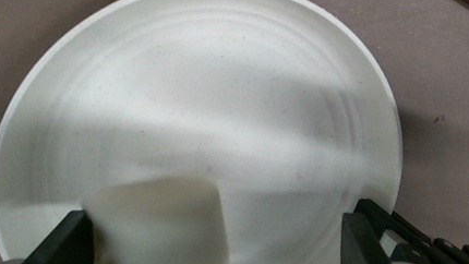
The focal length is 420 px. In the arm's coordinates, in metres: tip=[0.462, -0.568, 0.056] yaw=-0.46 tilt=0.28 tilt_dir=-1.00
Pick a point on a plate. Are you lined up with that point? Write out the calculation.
Plate: pixel (219, 83)
Going straight down, the gripper lands at: (209, 213)
Gap right in the picture ~ 0.013 m
Gap up in the picture ~ 0.048 m
Picture right, in the arm's axes = (cos(yaw), sin(yaw)) = (cos(-0.46), sin(-0.46)) = (0.896, -0.444)
Picture up, in the arm's axes = (-sin(yaw), cos(yaw)) = (0.444, 0.896)
Move = gap right * picture right + gap up * picture up = 0.013 * (0.896, -0.444) + 0.048 * (0.444, 0.896) = (0.033, 0.037) m
Goal = tip + move = (0.462, -0.568) + (0.033, 0.037) = (0.495, -0.531) m
Length of the move = sqrt(0.033**2 + 0.037**2) = 0.050 m
Lined up (within 0.02 m)? 0.050 >= 0.02, so no
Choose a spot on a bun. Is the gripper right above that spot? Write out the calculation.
Bun: pixel (165, 231)
Going straight down, the gripper lands at: (209, 213)
Gap right in the picture ~ -0.020 m
Gap up in the picture ~ 0.006 m (as if seen from straight overhead; perspective puts the point's pixel below the landing spot)
Picture right, in the arm's axes = (cos(yaw), sin(yaw)) = (cos(-0.46), sin(-0.46)) = (0.896, -0.444)
Picture up, in the arm's axes = (-sin(yaw), cos(yaw)) = (0.444, 0.896)
Move = gap right * picture right + gap up * picture up = -0.020 * (0.896, -0.444) + 0.006 * (0.444, 0.896) = (-0.015, 0.014) m
Goal = tip + move = (0.462, -0.568) + (-0.015, 0.014) = (0.447, -0.554) m
Length of the move = sqrt((-0.015)**2 + 0.014**2) = 0.021 m
Lined up (within 0.02 m)? 0.021 >= 0.02, so no
